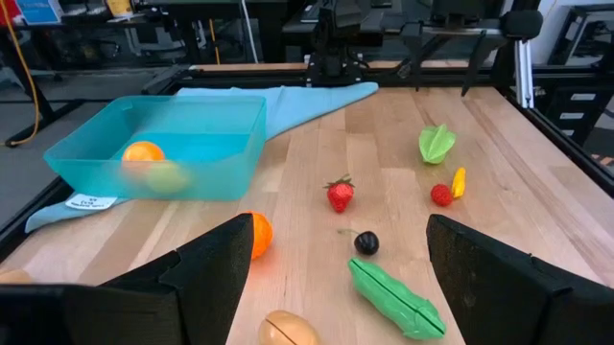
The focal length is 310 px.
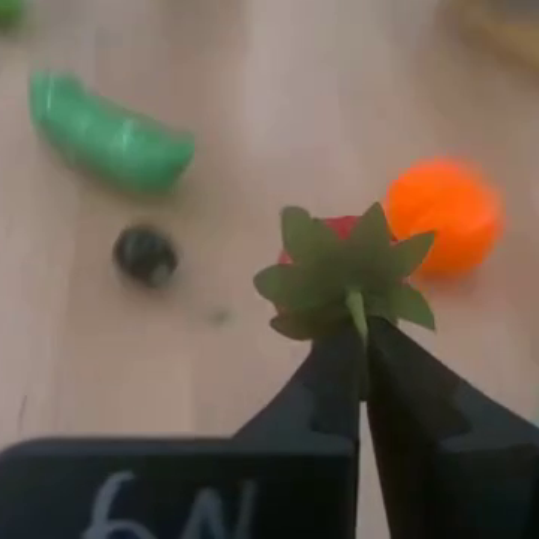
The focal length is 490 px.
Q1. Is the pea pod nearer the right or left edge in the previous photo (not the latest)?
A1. right

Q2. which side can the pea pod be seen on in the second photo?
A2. left

